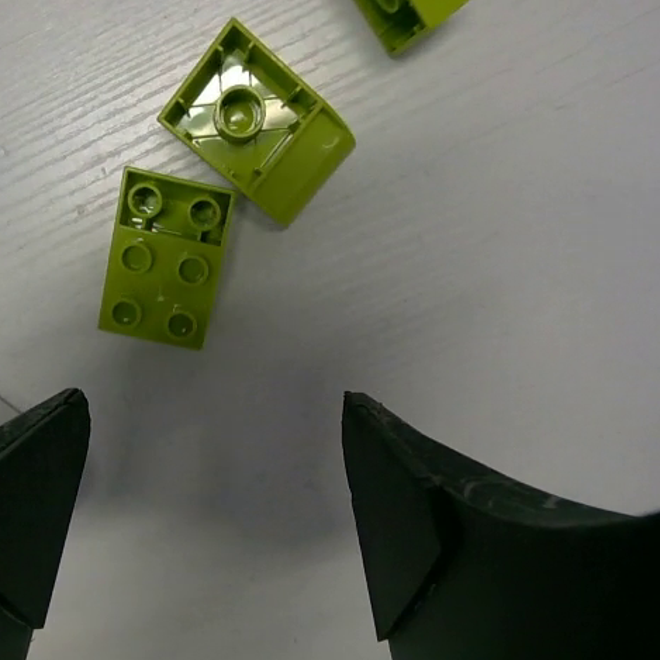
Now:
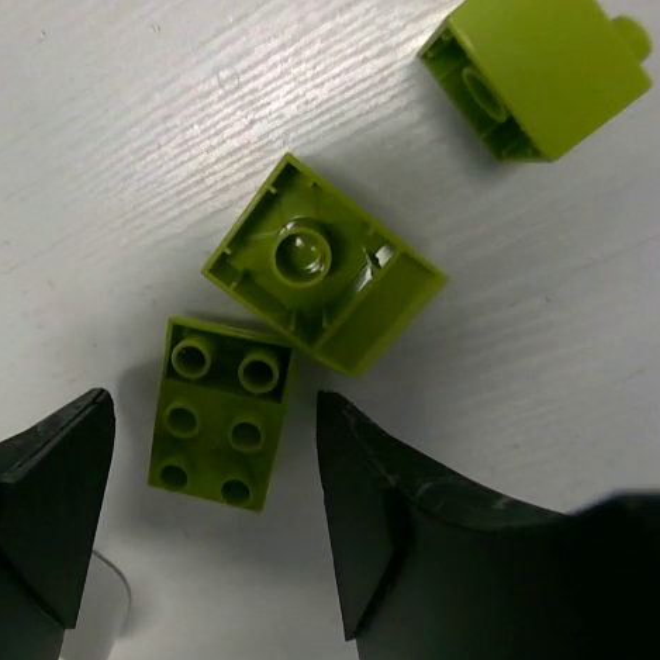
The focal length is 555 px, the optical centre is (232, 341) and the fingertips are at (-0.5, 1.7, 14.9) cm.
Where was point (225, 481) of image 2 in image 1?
[172, 316]
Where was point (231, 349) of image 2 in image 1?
[179, 192]
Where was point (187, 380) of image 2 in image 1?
[141, 220]
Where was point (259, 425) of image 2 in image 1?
[203, 261]
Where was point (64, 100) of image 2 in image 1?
out of view
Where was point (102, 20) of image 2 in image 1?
out of view
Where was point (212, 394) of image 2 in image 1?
[162, 236]
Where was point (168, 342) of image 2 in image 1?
[123, 187]
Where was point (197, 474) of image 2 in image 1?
[146, 311]
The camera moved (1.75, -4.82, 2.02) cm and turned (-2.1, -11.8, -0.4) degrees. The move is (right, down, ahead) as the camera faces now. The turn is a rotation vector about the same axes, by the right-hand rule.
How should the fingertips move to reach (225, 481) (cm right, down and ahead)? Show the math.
Match in image 1: (172, 316)
Lens distortion: small
Corrected for the turn = (172, 316) rotated by (2.1, 11.8, 0.4) degrees = (287, 296)
Disparity in y = 296 − 481 = -185 px
Pixels from centre = 296 − 341 = -45 px
Depth = (focal length × move down − pixels from centre × move ahead) / disparity = (555 × (-4.82) − (-45) × 2.02) / (-185) = (-2675.1 − (-90.9)) / (-185) = -2584.2 / (-185) = 14.0 cm
Right of the camera = (x − centre x) × depth / focal length = (225 − 232) × 14.0 / 555 = -0.2 cm
Down from the camera = (y − centre y) × depth / focal length = (481 − 341) × 14.0 / 555 = 3.5 cm
Offset = (right, down, depth) − fingertips = (-0.2, 3.5, 14.0) − (-0.5, 1.7, 14.9) = (0.3, 1.8, -0.9) cm
Between the fingers? yes
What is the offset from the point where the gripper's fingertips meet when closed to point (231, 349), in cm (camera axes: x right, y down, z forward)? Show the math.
Match in image 1: (179, 192)
Lens distortion: small
Corrected for the turn = (179, 192) rotated by (2.1, 11.8, 0.4) degrees = (295, 170)
Disparity in y = 170 − 349 = -179 px
Pixels from centre = 170 − 341 = -171 px
Depth = (focal length × move down − pixels from centre × move ahead) / disparity = (555 × (-4.82) − (-171) × 2.02) / (-179) = (-2675.1 − (-345.42)) / (-179) = -2329.68 / (-179) = 13.0 cm
Right of the camera = (x − centre x) × depth / focal length = (231 − 232) × 13.0 / 555 = 0.0 cm
Down from the camera = (y − centre y) × depth / focal length = (349 − 341) × 13.0 / 555 = 0.2 cm
Offset = (right, down, depth) − fingertips = (0.0, 0.2, 13.0) − (-0.5, 1.7, 14.9) = (0.5, -1.5, -1.9) cm
Between the fingers? no
